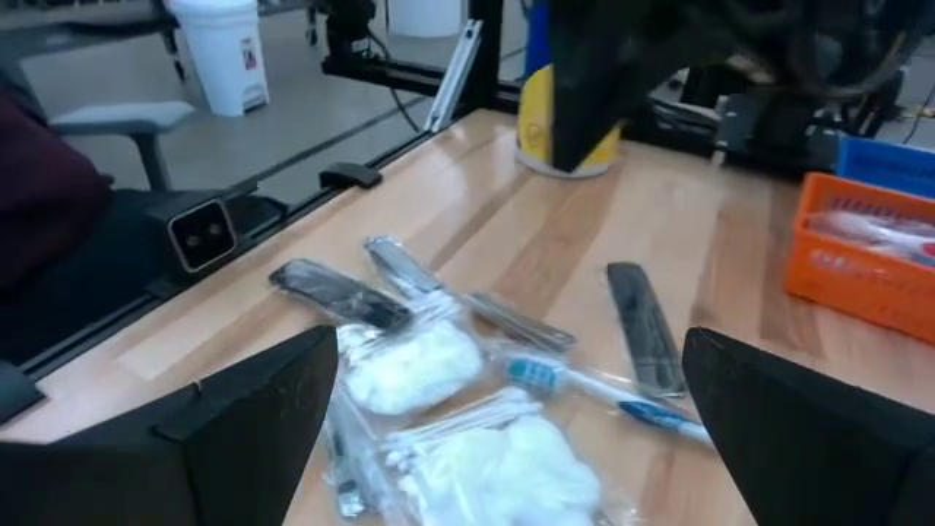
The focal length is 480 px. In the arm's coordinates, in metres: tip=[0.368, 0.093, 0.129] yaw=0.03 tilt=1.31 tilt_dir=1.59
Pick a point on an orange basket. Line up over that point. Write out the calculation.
Orange basket: pixel (874, 285)
Going straight down, the gripper lands: below the picture
Error right in the picture ≈ 0.262 m
Error up in the picture ≈ 0.169 m
Picture right, in the arm's axes = (cos(yaw), sin(yaw)) = (cos(0.03), sin(0.03)) = (1.000, 0.030)
Picture up, in the arm's axes = (-sin(yaw), cos(yaw)) = (-0.030, 1.000)
Move = error right × picture right + error up × picture up = 0.262 × (1.000, 0.030) + 0.169 × (-0.030, 1.000) = (0.257, 0.177) m
Goal = tip + move = (0.368, 0.093) + (0.257, 0.177) = (0.625, 0.270) m
Length of the move = √(0.257² + 0.177²) = 0.312 m
Already lined up (within 0.02 m)? 0.312 ≥ 0.02, so no
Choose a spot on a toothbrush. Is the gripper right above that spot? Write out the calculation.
Toothbrush: pixel (536, 371)
Going straight down, the gripper lands: below the picture
Error right in the picture ≈ 0.033 m
Error up in the picture ≈ 0.109 m
Picture right, in the arm's axes = (cos(yaw), sin(yaw)) = (cos(0.03), sin(0.03)) = (1.000, 0.030)
Picture up, in the arm's axes = (-sin(yaw), cos(yaw)) = (-0.030, 1.000)
Move = error right × picture right + error up × picture up = 0.033 × (1.000, 0.030) + 0.109 × (-0.030, 1.000) = (0.030, 0.110) m
Goal = tip + move = (0.368, 0.093) + (0.030, 0.110) = (0.398, 0.203) m
Length of the move = √(0.030² + 0.110²) = 0.114 m
Lined up (within 0.02 m)? 0.114 ≥ 0.02, so no
